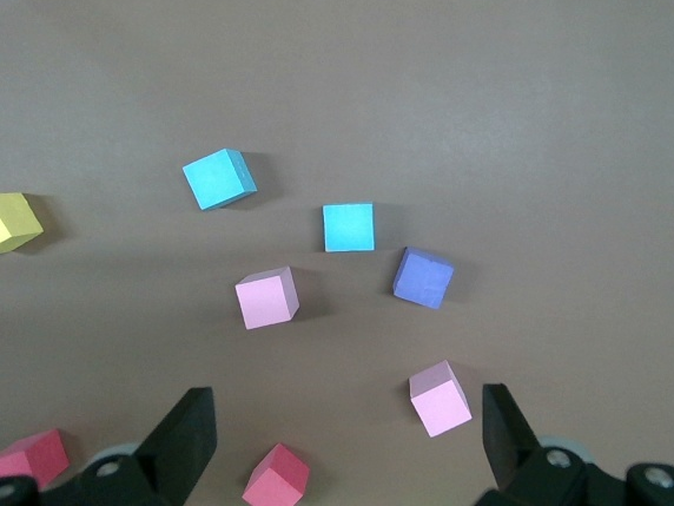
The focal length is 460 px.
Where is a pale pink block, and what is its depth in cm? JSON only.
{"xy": [438, 399], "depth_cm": 58.4}
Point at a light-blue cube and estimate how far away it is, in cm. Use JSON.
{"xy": [218, 176], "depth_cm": 56.5}
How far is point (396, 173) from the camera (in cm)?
61.8
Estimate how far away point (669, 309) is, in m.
0.626
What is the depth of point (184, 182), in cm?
62.5
